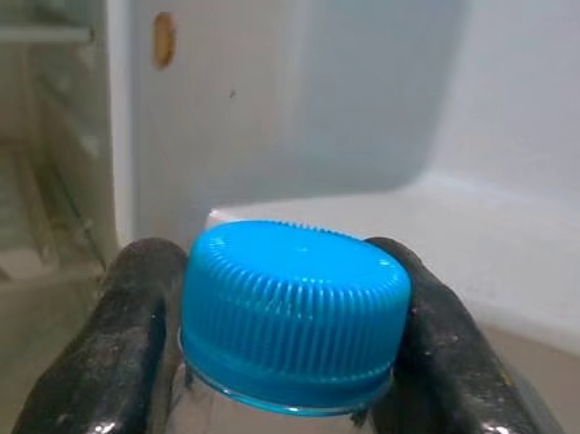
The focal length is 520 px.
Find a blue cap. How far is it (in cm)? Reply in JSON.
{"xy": [295, 310], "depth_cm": 6.0}
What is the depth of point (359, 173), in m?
0.184
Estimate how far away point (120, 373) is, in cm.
6.0
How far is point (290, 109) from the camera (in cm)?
19.0
